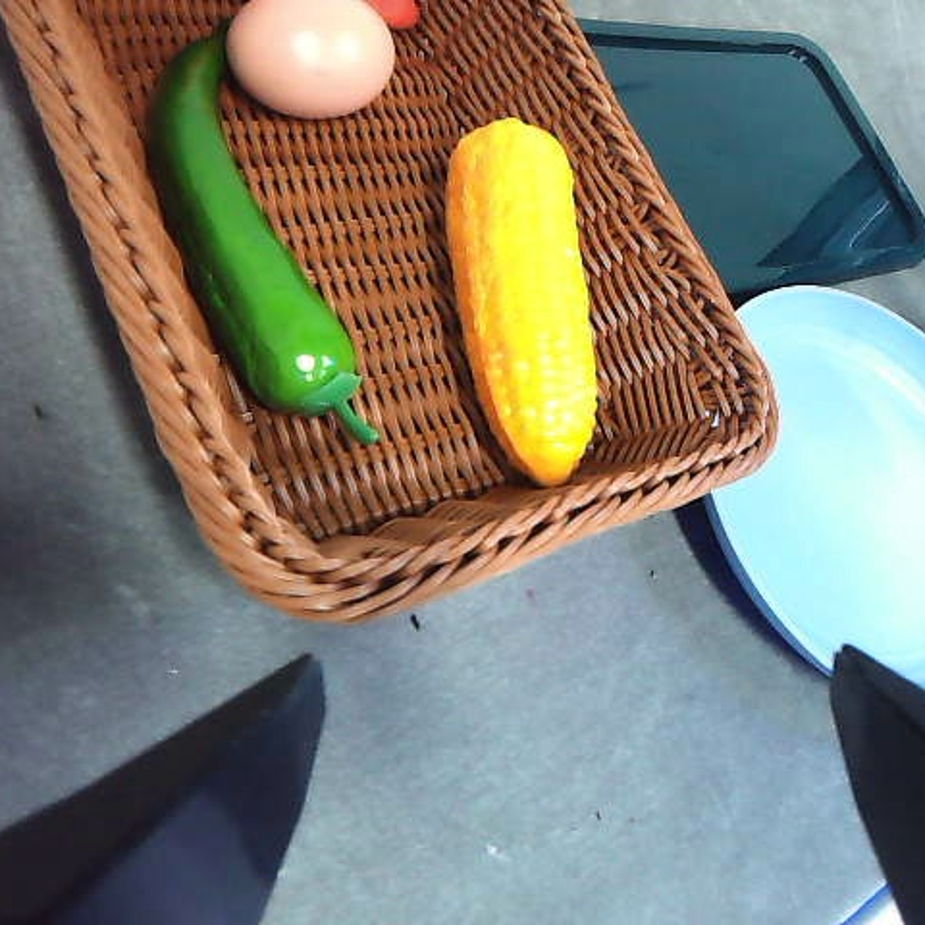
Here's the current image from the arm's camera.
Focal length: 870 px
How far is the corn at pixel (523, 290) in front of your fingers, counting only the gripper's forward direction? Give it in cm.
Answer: 18.5 centimetres
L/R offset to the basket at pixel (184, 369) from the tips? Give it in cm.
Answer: 9.9 centimetres to the left
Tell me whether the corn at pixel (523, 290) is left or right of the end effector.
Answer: left
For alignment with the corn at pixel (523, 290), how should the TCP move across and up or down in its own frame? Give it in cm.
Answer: 2.0 centimetres to the left and 2.4 centimetres up
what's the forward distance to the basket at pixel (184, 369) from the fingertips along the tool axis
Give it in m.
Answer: 0.105 metres
